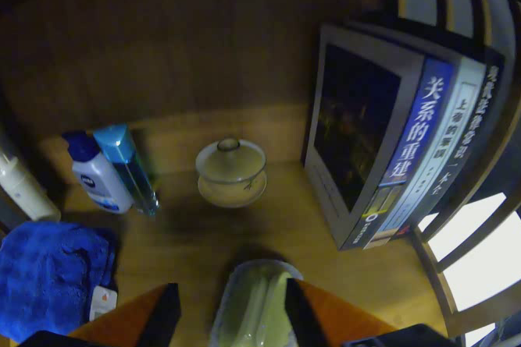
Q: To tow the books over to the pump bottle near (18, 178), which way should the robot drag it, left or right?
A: left
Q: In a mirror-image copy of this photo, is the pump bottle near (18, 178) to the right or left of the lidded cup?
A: right
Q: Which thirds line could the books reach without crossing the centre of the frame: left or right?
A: right
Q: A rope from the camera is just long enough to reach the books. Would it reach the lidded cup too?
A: no
